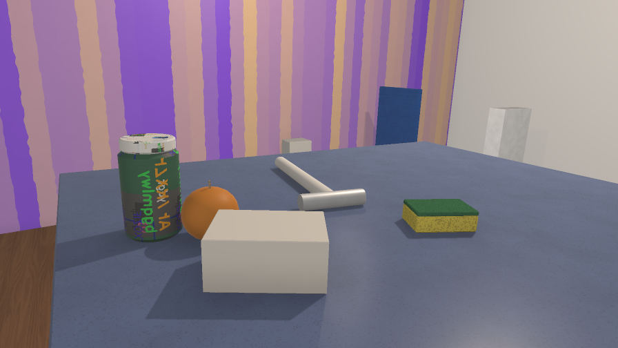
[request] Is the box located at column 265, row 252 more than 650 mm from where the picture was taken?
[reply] no
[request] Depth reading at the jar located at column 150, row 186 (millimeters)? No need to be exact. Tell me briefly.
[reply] Approximately 467 mm.
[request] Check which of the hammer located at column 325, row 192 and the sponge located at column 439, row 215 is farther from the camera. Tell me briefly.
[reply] That's the hammer.
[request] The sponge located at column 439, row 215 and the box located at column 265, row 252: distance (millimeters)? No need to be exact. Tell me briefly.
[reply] Looks like 276 mm.
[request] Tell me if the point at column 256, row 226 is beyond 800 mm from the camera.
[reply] no
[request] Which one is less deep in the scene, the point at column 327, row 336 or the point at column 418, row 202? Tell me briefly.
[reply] The nearer one is the point at column 327, row 336.
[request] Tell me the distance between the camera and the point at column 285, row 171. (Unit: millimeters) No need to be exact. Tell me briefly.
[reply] It's roughly 812 mm from the lens.
